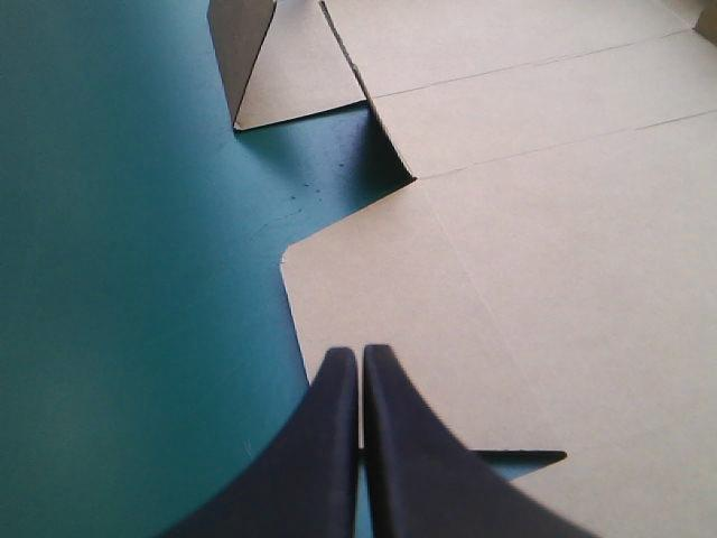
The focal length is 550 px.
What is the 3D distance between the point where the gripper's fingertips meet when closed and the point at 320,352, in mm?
161

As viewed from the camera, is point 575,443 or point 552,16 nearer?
point 575,443

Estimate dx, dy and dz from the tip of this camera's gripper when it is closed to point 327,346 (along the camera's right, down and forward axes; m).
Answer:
(-0.015, 0.022, 0.160)

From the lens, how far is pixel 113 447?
255 millimetres

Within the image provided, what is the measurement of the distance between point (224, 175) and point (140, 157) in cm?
6.7

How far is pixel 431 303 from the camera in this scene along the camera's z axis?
293 millimetres

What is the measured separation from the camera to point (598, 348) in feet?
0.884

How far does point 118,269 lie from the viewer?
0.324 meters

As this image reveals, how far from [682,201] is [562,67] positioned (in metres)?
0.148

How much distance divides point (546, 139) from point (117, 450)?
31.0cm

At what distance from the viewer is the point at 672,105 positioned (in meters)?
0.386

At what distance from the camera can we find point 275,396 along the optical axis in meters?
0.265

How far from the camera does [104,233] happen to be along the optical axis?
34.4 centimetres

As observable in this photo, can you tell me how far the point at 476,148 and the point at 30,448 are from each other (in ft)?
0.990

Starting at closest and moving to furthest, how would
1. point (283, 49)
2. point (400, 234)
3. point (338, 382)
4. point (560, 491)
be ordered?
point (338, 382) < point (560, 491) < point (400, 234) < point (283, 49)

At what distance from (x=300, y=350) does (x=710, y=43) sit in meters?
0.398

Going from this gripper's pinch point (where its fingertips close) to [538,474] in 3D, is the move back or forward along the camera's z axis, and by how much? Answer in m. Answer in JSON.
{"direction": "forward", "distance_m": 0.113}

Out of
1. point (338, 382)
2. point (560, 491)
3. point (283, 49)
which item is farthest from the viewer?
point (283, 49)

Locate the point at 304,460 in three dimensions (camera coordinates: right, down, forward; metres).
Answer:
(-0.007, 0.029, 0.075)

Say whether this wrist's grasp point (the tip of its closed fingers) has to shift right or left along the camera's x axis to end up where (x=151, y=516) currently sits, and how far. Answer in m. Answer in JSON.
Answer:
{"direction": "left", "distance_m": 0.086}

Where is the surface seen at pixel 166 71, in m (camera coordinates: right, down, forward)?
(-0.155, -0.141, 0.461)

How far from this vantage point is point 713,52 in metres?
0.424

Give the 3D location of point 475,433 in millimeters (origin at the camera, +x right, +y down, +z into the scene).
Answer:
(54, 85, 246)

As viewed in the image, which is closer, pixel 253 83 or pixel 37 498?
pixel 37 498

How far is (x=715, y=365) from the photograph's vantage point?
0.259m

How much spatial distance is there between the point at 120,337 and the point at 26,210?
0.133 m

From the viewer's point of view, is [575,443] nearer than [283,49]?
Yes
